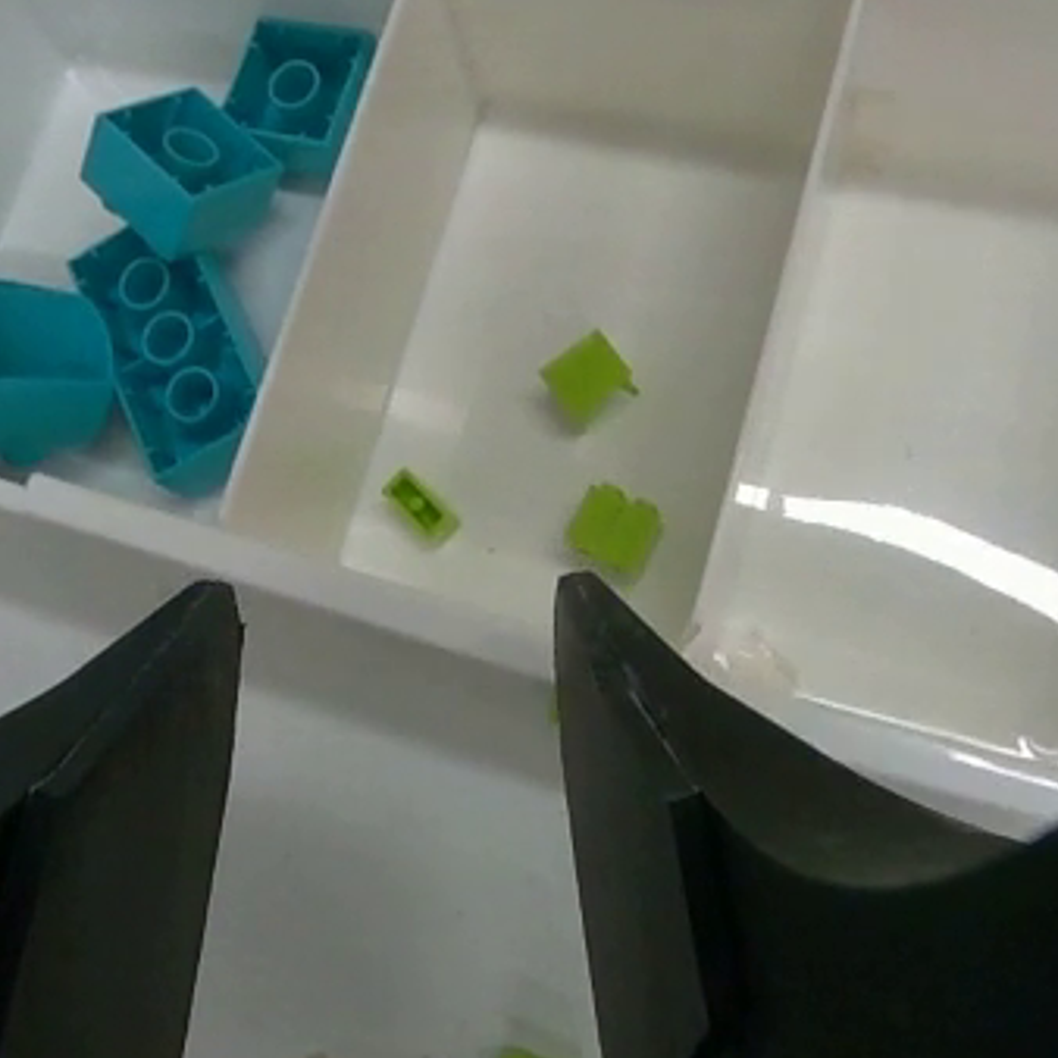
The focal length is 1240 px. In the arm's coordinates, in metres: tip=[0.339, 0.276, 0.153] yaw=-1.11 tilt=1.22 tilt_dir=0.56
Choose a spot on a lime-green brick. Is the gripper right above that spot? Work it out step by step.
Lime-green brick: pixel (615, 527)
Spot straight below the gripper: (465, 650)
Offset right in the picture ~ 0.014 m
Offset up in the picture ~ 0.038 m
Picture right, in the arm's axes = (cos(yaw), sin(yaw)) = (cos(-1.11), sin(-1.11)) = (0.445, -0.896)
Picture up, in the arm's axes = (-sin(yaw), cos(yaw)) = (0.896, 0.445)
Move = offset right * picture right + offset up * picture up = 0.014 * (0.445, -0.896) + 0.038 * (0.896, 0.445) = (0.040, 0.004) m
Target = tip + move = (0.339, 0.276) + (0.040, 0.004) = (0.379, 0.280) m
Length of the move = sqrt(0.040**2 + 0.004**2) = 0.040 m
Lined up (within 0.02 m)? 0.040 >= 0.02, so no
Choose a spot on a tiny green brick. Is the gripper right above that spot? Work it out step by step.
Tiny green brick: pixel (414, 499)
Spot straight below the gripper: (465, 650)
Offset right in the picture ~ -0.031 m
Offset up in the picture ~ 0.049 m
Picture right, in the arm's axes = (cos(yaw), sin(yaw)) = (cos(-1.11), sin(-1.11)) = (0.445, -0.896)
Picture up, in the arm's axes = (-sin(yaw), cos(yaw)) = (0.896, 0.445)
Move = offset right * picture right + offset up * picture up = -0.031 * (0.445, -0.896) + 0.049 * (0.896, 0.445) = (0.030, 0.050) m
Target = tip + move = (0.339, 0.276) + (0.030, 0.050) = (0.369, 0.326) m
Length of the move = sqrt(0.030**2 + 0.050**2) = 0.058 m
Lined up (within 0.02 m)? 0.058 >= 0.02, so no
